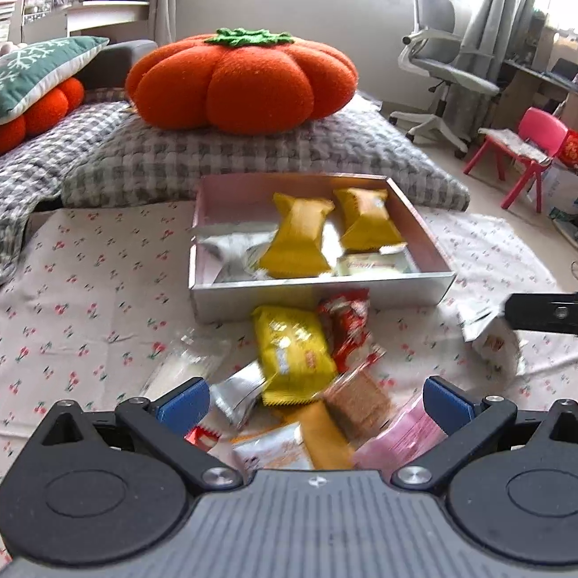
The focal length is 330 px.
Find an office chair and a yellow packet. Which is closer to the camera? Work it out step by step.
Office chair: pixel (447, 71), depth ≈ 129.4 cm
Yellow packet: pixel (294, 351), depth ≈ 24.7 cm
Compare the depths: 24.7 < 129.4
Closer: yellow packet
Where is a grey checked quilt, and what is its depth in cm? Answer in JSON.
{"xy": [230, 155], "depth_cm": 40.2}
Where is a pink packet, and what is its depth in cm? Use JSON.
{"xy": [401, 433], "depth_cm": 21.3}
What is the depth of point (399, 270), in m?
0.349
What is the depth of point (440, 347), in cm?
30.6
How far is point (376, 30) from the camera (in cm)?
159.9
